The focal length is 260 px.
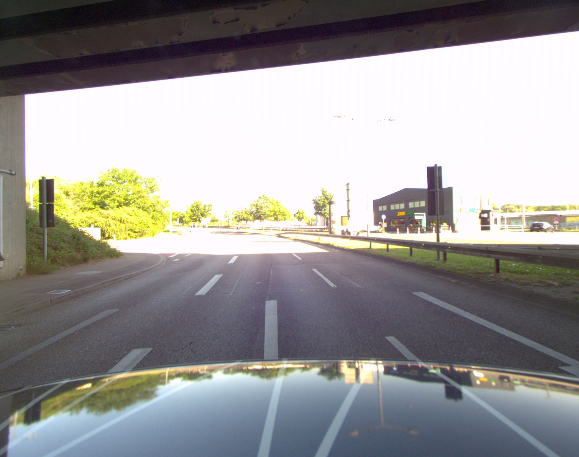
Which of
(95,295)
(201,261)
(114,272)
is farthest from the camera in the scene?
(201,261)

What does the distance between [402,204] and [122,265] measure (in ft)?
161

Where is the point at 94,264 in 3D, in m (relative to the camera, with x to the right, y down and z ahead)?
(-9.00, 1.64, 11.86)

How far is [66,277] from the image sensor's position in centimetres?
892

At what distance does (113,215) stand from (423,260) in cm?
4574

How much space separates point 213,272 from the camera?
33.9ft

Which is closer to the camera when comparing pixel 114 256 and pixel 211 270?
pixel 211 270

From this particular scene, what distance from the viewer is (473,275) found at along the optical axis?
7.17 metres

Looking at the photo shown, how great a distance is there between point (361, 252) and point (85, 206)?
187ft

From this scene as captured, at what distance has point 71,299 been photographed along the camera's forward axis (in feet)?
21.1

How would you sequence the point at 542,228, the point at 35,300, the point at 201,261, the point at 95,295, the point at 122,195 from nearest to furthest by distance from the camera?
the point at 35,300
the point at 95,295
the point at 201,261
the point at 542,228
the point at 122,195

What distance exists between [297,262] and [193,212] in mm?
48986

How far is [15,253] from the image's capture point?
7.99 meters

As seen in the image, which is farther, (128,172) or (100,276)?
(128,172)

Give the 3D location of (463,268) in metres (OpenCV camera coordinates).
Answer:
(5.48, 1.26, 8.35)

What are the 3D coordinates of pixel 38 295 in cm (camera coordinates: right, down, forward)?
(-640, 171, 654)

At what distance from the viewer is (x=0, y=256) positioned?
7481mm

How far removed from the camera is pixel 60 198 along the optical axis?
43.3 meters

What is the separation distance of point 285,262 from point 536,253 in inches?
424

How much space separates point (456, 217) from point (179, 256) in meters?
41.5

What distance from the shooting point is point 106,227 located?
40.4 meters

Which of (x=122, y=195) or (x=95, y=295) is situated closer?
(x=95, y=295)

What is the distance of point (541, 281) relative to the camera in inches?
236
